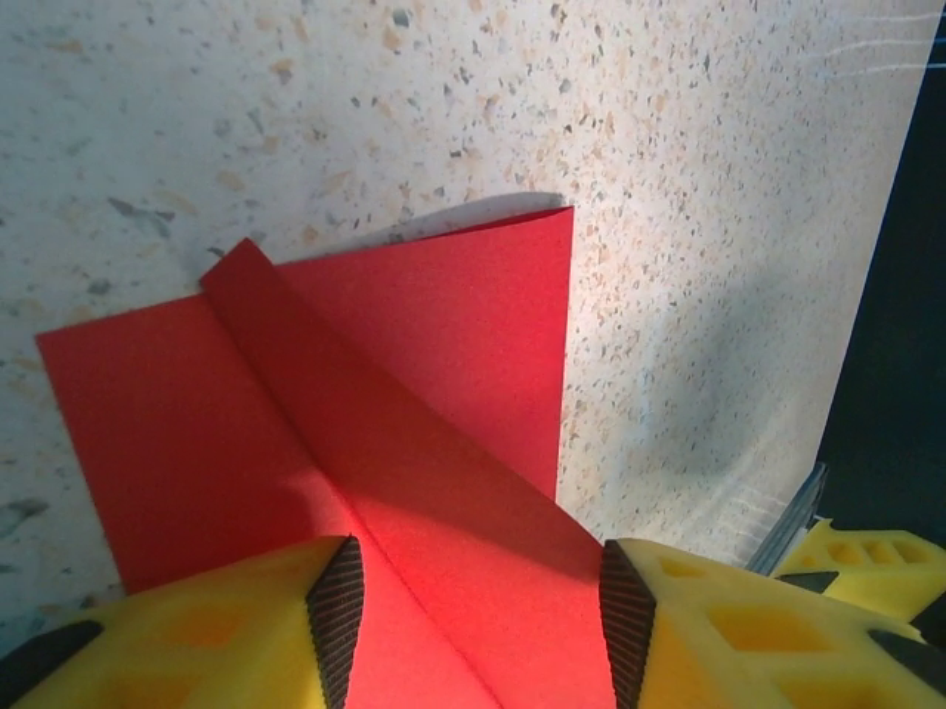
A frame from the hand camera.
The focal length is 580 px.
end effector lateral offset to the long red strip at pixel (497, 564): right: 0.1 inches
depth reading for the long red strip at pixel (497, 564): 3.9 inches
